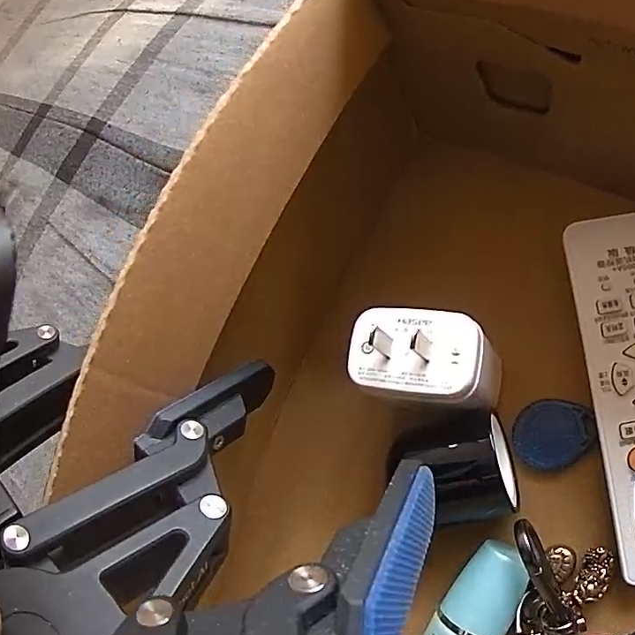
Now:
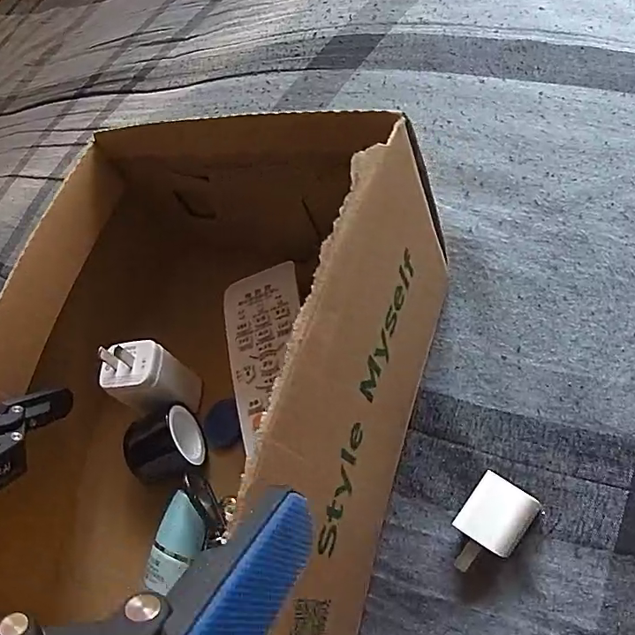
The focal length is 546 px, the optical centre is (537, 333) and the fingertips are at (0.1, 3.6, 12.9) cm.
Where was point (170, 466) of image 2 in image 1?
[484, 511]
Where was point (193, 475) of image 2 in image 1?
[521, 529]
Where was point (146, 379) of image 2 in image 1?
[462, 385]
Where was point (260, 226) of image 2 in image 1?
[631, 149]
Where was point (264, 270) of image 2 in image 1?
[625, 215]
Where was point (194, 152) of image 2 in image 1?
[561, 10]
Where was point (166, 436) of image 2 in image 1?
[489, 472]
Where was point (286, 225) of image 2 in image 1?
out of view
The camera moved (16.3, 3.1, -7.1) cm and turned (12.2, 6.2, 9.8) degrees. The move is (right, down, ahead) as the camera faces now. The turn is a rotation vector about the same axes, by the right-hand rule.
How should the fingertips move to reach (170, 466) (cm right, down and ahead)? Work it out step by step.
In image 1: (484, 511)
Lens distortion: too large to triangulate
Depth by eye ≈ 22.2 cm
Right of the camera ≈ -18.4 cm
Down from the camera ≈ 6.7 cm
Offset = (right, down, depth) − fingertips = (-18.4, 6.7, 22.2) − (0.1, 3.6, 12.9) = (-18.5, 3.1, 9.3) cm
Between the fingers? no
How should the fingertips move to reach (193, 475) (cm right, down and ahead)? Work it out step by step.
In image 1: (521, 529)
Lens distortion: too large to triangulate
Depth by eye ≈ 22.6 cm
Right of the camera ≈ -17.1 cm
Down from the camera ≈ 7.1 cm
Offset = (right, down, depth) − fingertips = (-17.1, 7.1, 22.6) − (0.1, 3.6, 12.9) = (-17.2, 3.5, 9.7) cm
Between the fingers? no
